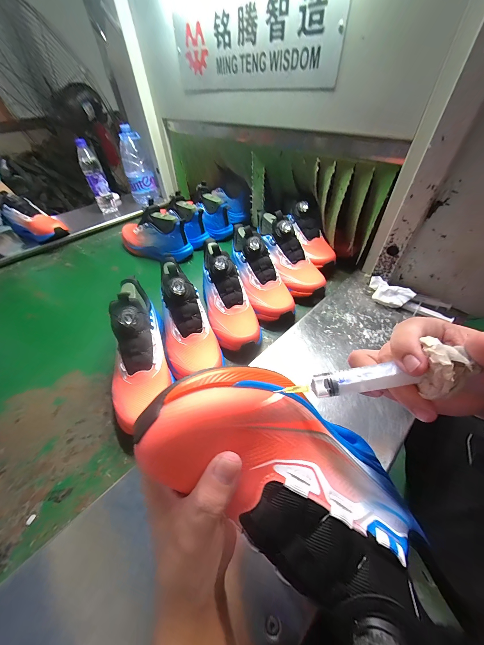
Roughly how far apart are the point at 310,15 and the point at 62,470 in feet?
2.69

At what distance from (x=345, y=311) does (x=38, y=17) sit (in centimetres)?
139.5

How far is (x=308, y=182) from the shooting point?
0.60 metres

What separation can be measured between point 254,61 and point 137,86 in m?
0.49

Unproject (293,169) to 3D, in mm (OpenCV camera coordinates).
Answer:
(133, -395, 593)

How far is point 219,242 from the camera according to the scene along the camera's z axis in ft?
2.58

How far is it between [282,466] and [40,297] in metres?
0.83

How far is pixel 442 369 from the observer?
129 mm

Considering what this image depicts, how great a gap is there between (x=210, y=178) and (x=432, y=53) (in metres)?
0.67

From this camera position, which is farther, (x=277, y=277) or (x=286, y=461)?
(x=277, y=277)

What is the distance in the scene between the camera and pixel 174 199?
28.36 inches

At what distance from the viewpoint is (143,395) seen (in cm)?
35.0

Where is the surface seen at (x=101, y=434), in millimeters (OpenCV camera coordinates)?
(-226, 180, 368)

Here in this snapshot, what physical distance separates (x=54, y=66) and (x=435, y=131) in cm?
139.5

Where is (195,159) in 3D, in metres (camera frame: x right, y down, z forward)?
(-0.170, -0.588, 0.830)

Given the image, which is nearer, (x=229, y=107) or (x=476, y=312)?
(x=476, y=312)

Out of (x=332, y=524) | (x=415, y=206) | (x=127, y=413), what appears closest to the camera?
(x=332, y=524)

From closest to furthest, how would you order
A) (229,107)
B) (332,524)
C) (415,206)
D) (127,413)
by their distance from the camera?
(332,524)
(127,413)
(415,206)
(229,107)

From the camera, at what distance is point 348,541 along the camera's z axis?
13.8cm

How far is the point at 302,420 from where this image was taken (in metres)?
0.17

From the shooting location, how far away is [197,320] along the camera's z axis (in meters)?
0.42

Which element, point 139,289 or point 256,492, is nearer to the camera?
point 256,492

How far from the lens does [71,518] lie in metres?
0.29
